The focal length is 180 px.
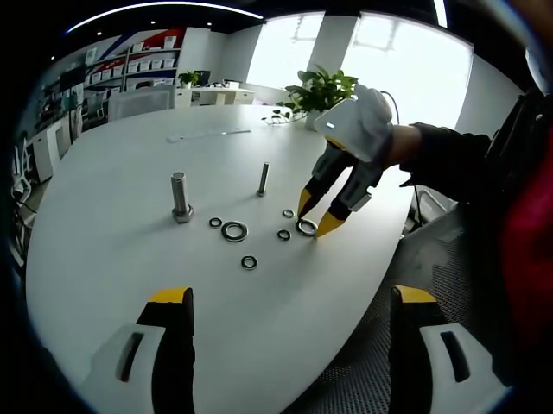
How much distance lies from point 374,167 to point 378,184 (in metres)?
0.40

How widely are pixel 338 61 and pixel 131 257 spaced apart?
368.6 centimetres

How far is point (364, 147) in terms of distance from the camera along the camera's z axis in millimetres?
159

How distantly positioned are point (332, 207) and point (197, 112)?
0.88 meters

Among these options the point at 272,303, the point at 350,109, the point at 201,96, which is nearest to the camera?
the point at 350,109

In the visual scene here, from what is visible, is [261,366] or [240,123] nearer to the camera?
[261,366]

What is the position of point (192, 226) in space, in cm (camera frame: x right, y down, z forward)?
(-12.5, 1.9, 21.9)

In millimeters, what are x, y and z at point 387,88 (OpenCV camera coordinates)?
(1629, -2000, 2096)

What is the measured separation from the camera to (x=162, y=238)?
18.8cm

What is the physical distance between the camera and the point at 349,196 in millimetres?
218

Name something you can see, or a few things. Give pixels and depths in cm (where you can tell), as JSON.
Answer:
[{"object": "large upright bolt", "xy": [180, 196], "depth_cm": 20.8}, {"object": "small upright bolt", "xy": [263, 179], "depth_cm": 30.0}, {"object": "potted plant", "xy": [324, 86]}]

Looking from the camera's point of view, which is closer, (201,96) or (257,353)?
(257,353)

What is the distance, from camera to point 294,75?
9.867 ft

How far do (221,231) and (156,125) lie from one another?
2.020 ft

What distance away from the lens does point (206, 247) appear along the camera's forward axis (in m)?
0.20

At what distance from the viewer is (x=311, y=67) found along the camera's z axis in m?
2.67

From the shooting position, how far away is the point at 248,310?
0.16 meters

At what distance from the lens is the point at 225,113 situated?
81.8 centimetres
